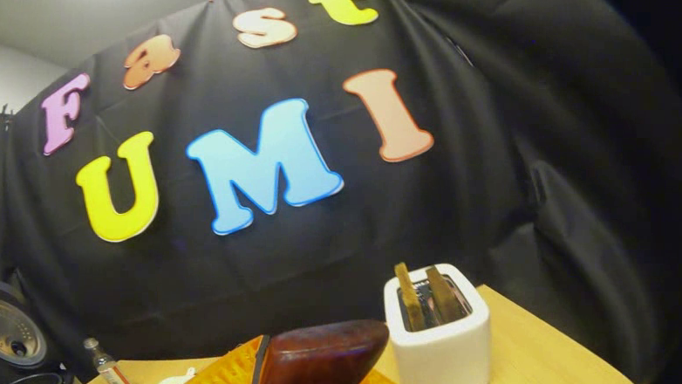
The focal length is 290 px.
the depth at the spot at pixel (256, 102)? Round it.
Close to 70 cm.

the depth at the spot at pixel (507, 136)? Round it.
Close to 71 cm.

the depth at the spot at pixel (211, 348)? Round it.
Close to 60 cm.

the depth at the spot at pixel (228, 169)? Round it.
Close to 67 cm.

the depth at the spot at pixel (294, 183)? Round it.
Close to 68 cm.

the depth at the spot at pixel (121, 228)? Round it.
Close to 59 cm.

